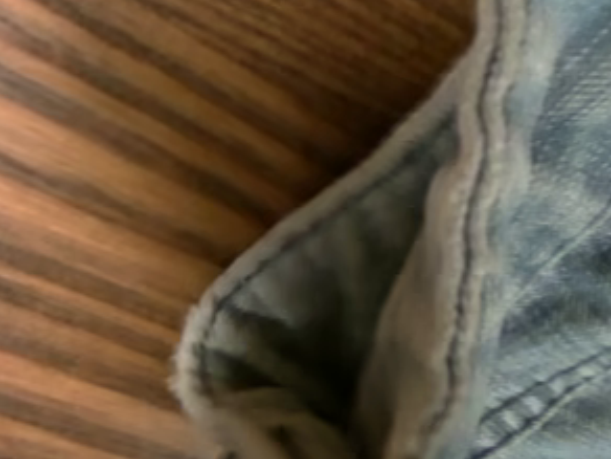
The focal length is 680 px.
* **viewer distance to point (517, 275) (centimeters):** 8.9
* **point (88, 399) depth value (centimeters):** 9.1
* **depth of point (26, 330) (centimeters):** 8.4
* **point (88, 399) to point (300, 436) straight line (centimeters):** 2.9
